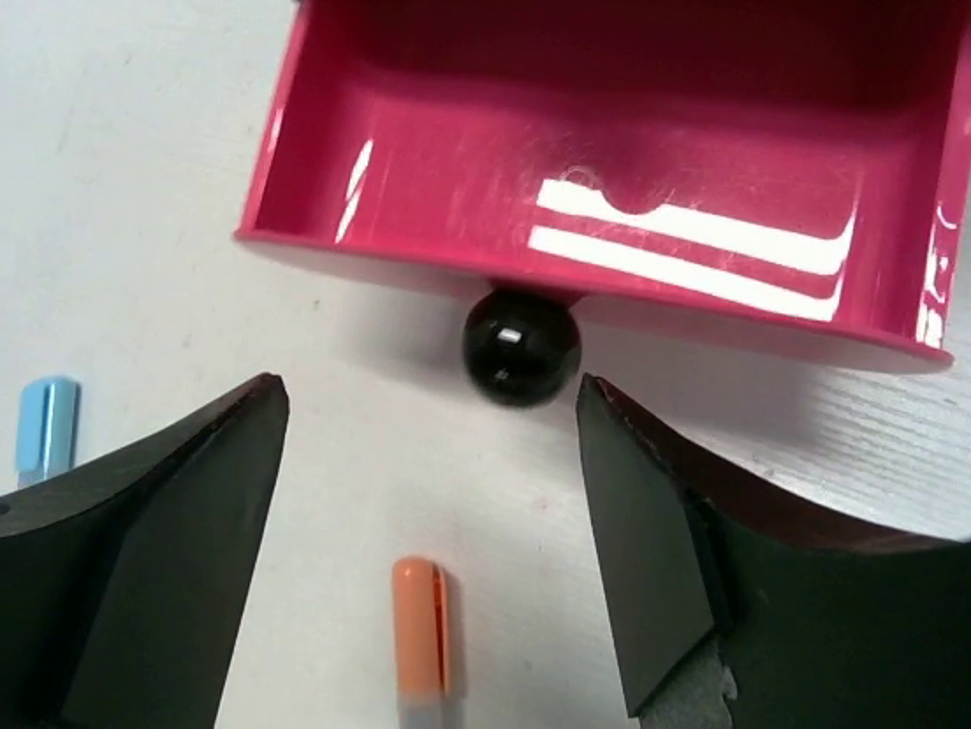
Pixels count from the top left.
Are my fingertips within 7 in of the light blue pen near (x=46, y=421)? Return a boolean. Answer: false
